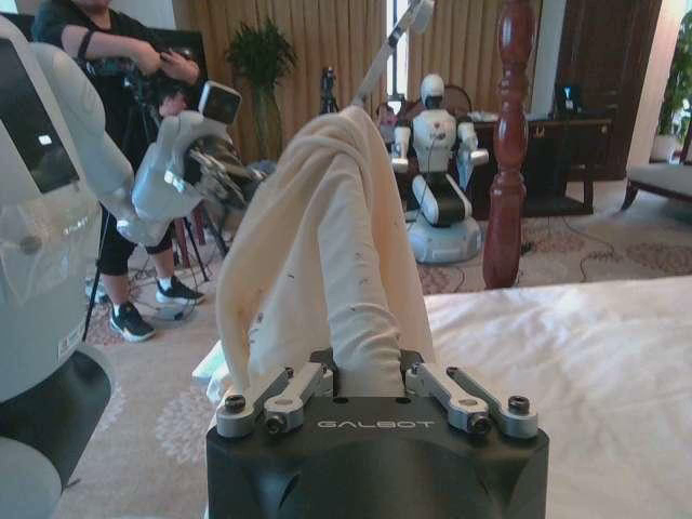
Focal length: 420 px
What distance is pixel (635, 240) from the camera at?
307.2 centimetres
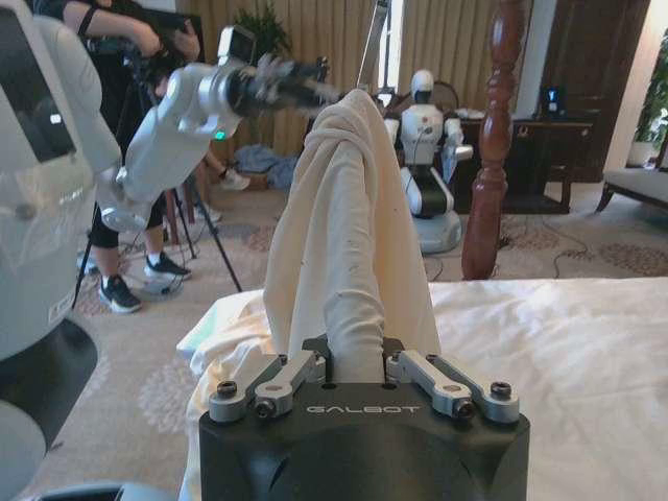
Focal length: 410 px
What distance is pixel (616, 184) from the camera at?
350.4 centimetres
